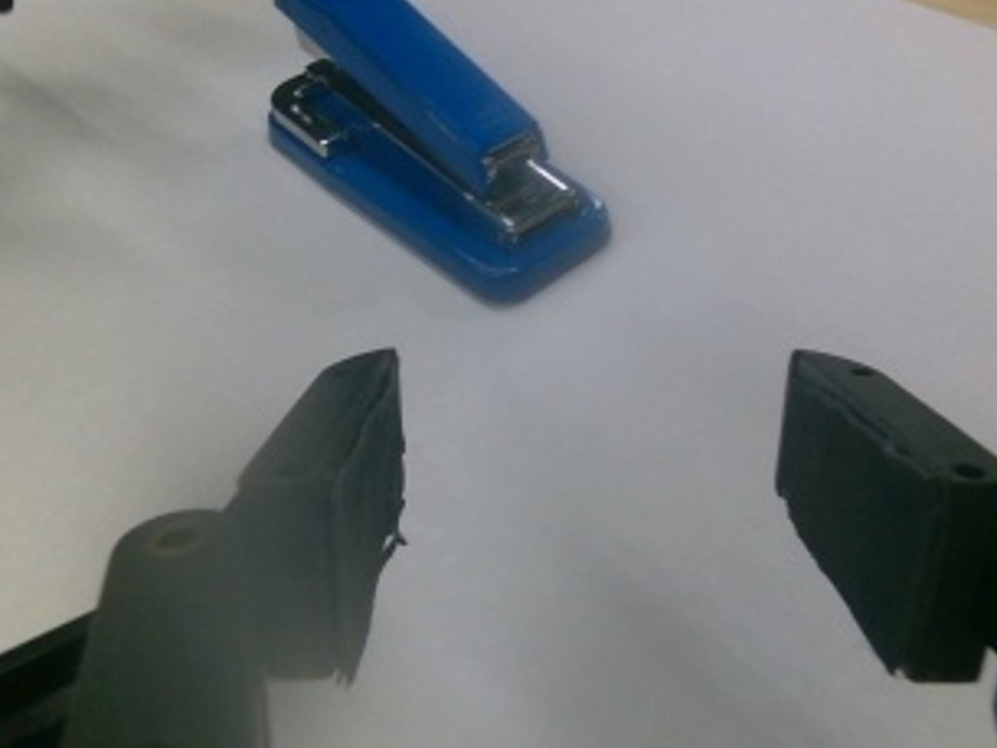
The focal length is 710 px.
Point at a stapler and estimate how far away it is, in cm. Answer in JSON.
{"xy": [397, 122], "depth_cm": 22.0}
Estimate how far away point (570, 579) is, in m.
0.149
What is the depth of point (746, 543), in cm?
15.2
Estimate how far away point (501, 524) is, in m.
0.157
